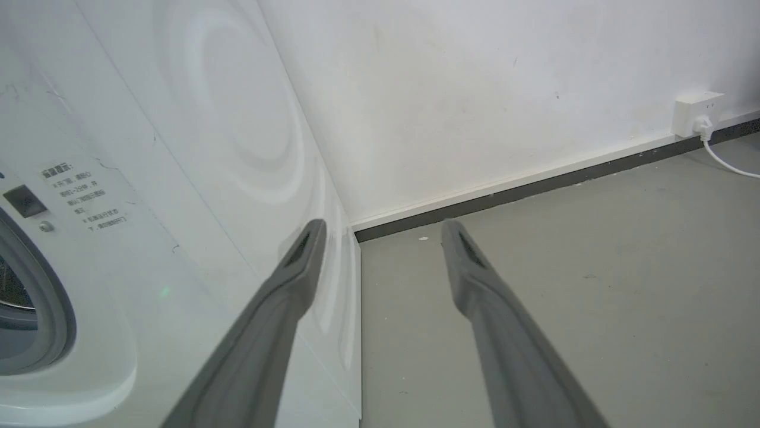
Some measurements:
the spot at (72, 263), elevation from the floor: 42.8 cm
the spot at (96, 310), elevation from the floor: 37.6 cm
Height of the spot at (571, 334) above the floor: 0.0 cm
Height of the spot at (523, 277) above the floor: 0.0 cm
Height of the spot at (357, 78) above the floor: 42.1 cm
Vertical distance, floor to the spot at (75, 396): 25.8 cm
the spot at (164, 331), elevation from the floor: 35.2 cm
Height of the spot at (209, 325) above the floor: 34.7 cm
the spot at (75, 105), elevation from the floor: 52.4 cm
